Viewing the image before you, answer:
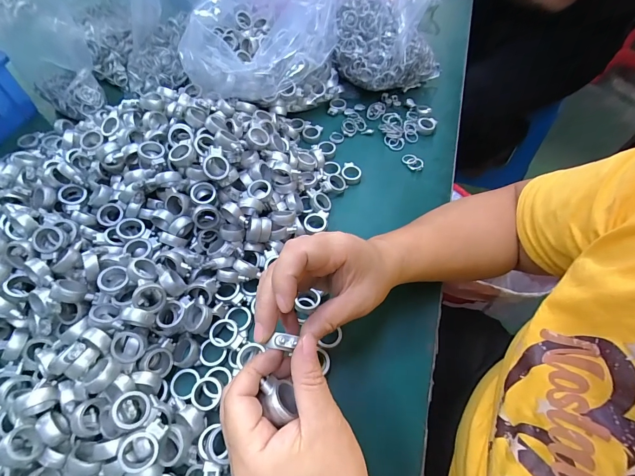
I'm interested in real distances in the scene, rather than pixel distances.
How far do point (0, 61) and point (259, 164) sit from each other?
375mm

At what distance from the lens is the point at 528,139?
3.369 ft

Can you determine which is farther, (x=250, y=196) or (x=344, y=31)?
(x=344, y=31)

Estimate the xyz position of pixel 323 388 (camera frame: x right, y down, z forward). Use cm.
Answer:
(0.3, 9.0, 19.4)

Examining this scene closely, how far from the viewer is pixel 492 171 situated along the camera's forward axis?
3.622 ft

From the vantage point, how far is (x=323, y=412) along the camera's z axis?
0.610ft

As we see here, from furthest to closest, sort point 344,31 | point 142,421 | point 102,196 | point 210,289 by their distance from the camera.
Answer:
point 344,31 → point 102,196 → point 210,289 → point 142,421

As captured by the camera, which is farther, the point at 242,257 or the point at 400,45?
the point at 400,45

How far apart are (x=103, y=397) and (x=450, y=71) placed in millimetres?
647

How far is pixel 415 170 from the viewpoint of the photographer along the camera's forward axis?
0.427m

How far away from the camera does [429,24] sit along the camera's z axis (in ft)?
1.918

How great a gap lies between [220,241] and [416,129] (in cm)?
31.7

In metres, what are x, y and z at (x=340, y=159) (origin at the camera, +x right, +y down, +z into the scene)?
(0.031, -0.105, 0.431)

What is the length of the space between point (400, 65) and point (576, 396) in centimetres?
42.0

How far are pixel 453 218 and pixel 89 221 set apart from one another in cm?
36.6

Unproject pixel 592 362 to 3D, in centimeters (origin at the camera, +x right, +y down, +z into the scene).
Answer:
(17.4, 7.8, 20.4)

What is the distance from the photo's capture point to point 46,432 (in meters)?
0.240

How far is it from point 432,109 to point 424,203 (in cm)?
16.4

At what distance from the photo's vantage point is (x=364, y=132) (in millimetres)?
465

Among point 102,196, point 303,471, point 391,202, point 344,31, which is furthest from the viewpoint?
point 344,31

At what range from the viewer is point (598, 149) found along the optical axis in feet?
5.519

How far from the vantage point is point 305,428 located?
18.4 cm

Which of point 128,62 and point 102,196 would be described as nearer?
point 102,196
